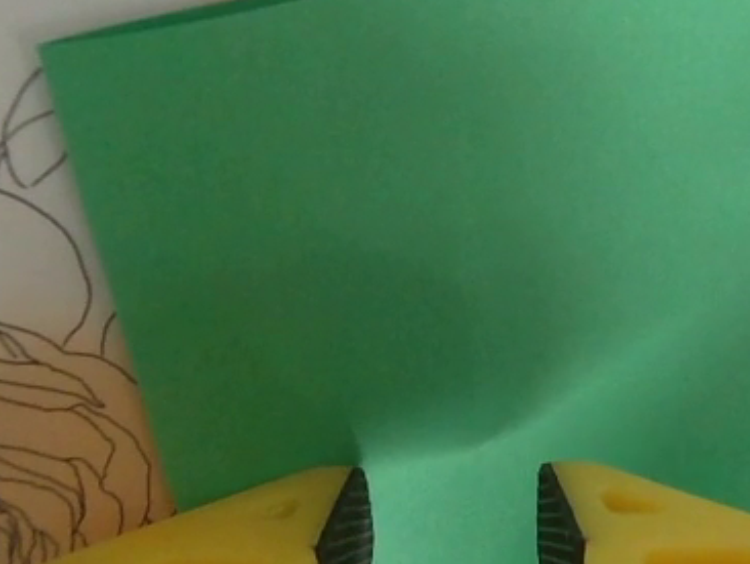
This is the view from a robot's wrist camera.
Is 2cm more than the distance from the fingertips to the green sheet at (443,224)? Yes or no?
no
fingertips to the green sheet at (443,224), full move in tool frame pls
left by 0.1cm, up by 3.2cm, forward by 0.8cm
